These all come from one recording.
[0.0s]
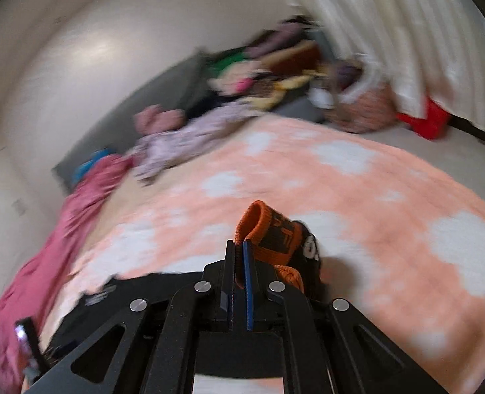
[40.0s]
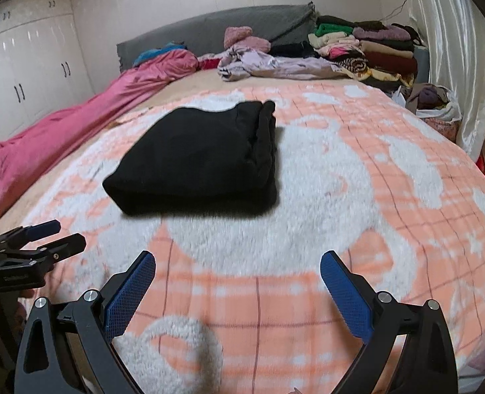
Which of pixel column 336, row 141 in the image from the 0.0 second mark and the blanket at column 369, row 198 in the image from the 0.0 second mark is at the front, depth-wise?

The blanket at column 369, row 198 in the image from the 0.0 second mark

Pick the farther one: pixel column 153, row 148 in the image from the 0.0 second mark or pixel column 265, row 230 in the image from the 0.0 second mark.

Pixel column 153, row 148 in the image from the 0.0 second mark

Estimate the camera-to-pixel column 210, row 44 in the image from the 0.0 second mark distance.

170.6 centimetres

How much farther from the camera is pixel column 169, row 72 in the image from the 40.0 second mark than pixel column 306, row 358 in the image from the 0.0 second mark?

115.3 centimetres

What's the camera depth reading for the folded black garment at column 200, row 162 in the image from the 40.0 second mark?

19.5 centimetres

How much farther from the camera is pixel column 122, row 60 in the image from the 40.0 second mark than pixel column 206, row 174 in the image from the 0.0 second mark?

107.2 centimetres

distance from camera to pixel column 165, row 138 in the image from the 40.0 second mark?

23.8 centimetres

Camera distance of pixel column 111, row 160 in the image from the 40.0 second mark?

36.9 centimetres

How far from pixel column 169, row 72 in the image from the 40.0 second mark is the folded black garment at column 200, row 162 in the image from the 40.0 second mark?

140.5 centimetres

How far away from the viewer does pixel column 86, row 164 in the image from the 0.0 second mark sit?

162.2 centimetres

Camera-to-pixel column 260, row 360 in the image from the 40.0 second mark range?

10.9 centimetres

